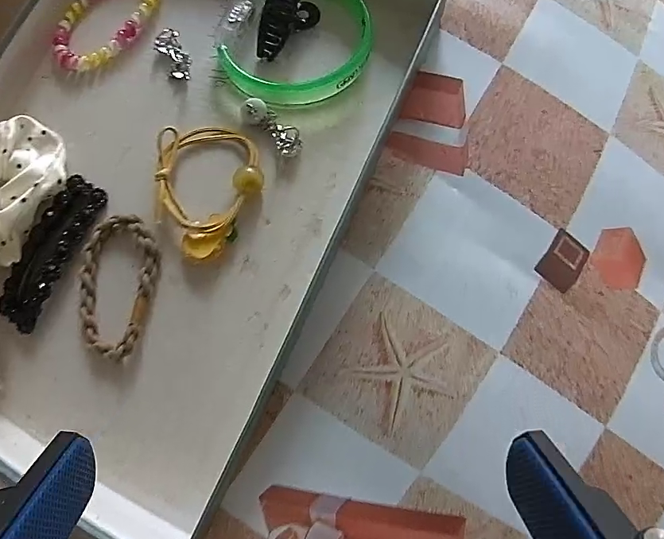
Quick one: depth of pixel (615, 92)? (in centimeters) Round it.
Roughly 22 centimeters.

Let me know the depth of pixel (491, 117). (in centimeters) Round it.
Depth: 22 centimeters.

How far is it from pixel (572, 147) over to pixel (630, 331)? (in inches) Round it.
4 inches or so.

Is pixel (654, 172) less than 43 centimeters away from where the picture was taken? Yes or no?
Yes

